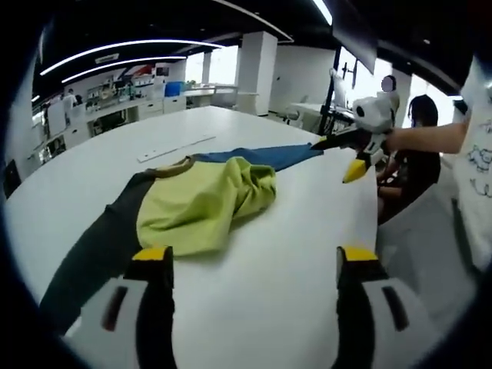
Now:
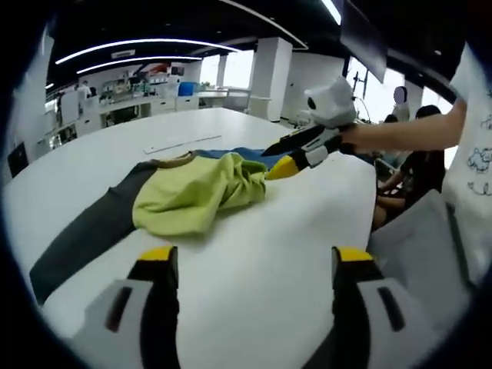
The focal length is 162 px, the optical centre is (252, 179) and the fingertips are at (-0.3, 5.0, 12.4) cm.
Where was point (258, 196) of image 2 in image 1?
[269, 202]
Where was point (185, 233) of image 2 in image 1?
[199, 250]
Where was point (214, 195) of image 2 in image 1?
[225, 206]
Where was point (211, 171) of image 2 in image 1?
[218, 180]
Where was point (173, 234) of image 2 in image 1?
[186, 254]
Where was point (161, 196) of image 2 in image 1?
[167, 211]
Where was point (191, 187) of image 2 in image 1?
[199, 198]
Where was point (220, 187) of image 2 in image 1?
[230, 196]
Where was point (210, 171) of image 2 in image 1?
[216, 180]
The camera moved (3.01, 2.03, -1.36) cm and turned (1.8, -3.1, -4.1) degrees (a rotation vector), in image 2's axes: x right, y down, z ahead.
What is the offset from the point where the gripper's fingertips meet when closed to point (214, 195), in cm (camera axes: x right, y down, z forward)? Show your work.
In image 1: (225, 206)
Lens distortion: small
Without the rotation = (225, 206) rotated by (-1.8, 3.1, 4.1) degrees = (232, 209)
Shift in x = 232 - 214 = 18 px
Pixels from centre = 232 - 252 = -20 px
Depth = (focal length × move right - pixels from centre × move ahead) / shift = (162 × 3.01 - (-20) × (-1.36)) / 18 = (487.62 - 27.2) / 18 = 460.42 / 18 = 25.6 cm
Right of the camera ≈ -6.2 cm
Down from the camera ≈ 2.5 cm
Offset = (right, down, depth) - fingertips = (-6.2, 2.5, 25.6) - (-0.3, 5.0, 12.4) = (-5.9, -2.5, 13.2) cm
Is that point where the fingertips would close? no
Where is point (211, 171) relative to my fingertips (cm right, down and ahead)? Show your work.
In image 1: (218, 180)
Lens distortion: small
Without the rotation = (218, 180) rotated by (-1.8, 3.1, 4.1) degrees = (227, 183)
Shift in x = 227 - 211 = 16 px
Pixels from centre = 227 - 252 = -25 px
Depth = (focal length × move right - pixels from centre × move ahead) / shift = (162 × 3.01 - (-25) × (-1.36)) / 16 = (487.62 - 34) / 16 = 453.62 / 16 = 28.4 cm
Right of the camera ≈ -7.4 cm
Down from the camera ≈ -1.5 cm
Offset = (right, down, depth) - fingertips = (-7.4, -1.5, 28.4) - (-0.3, 5.0, 12.4) = (-7.1, -6.5, 16.0) cm
Is that point where the fingertips would close? no
